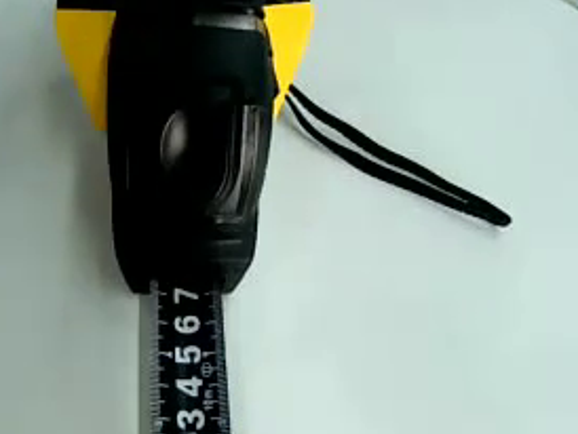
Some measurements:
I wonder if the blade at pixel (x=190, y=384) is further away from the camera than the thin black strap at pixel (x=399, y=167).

No.

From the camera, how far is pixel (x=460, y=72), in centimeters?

I'd estimate 28.9 centimeters.

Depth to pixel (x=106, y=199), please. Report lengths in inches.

Roughly 6.5 inches.

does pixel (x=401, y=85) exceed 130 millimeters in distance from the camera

Yes.

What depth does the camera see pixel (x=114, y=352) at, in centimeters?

Roughly 13.1 centimeters.

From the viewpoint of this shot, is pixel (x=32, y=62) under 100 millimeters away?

No.

